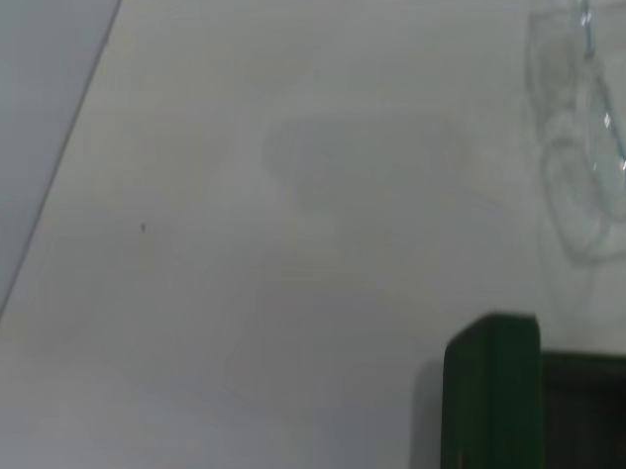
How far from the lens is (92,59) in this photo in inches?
14.93

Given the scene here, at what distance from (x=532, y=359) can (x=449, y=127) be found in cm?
14.9

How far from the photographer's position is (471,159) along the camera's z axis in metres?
0.302

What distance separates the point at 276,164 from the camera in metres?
0.328

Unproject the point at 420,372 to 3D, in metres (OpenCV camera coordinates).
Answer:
(0.048, 0.062, 0.270)

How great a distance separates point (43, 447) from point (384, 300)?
0.602 ft

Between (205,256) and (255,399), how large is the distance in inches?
3.15

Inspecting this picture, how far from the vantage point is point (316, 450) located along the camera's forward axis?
0.268 meters

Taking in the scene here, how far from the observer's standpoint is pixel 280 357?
287mm

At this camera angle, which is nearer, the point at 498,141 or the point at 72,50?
the point at 498,141

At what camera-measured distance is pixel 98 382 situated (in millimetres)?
305

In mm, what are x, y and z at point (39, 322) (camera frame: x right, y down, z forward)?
(-148, 47, 327)

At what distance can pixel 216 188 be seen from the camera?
13.07 inches

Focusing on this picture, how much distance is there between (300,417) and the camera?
0.901 ft

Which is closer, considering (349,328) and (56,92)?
(349,328)

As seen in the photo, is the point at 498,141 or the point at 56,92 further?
the point at 56,92

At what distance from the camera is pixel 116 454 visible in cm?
28.9

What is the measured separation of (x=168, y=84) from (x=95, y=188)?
0.252ft

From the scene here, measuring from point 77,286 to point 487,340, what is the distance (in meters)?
0.226

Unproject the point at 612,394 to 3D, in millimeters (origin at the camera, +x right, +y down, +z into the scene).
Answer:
(122, 65, 250)

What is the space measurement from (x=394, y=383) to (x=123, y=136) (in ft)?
0.706
